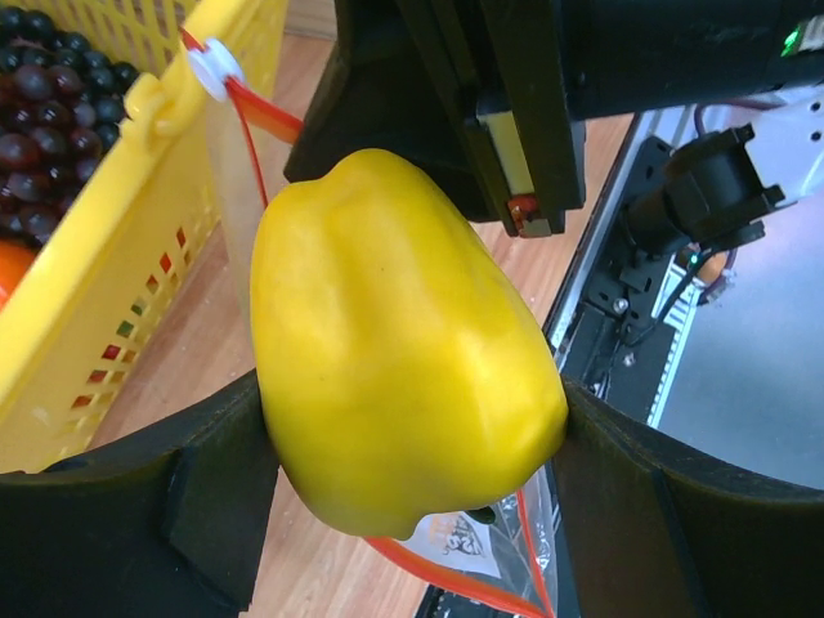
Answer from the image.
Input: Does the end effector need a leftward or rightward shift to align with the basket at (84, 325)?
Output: Left.
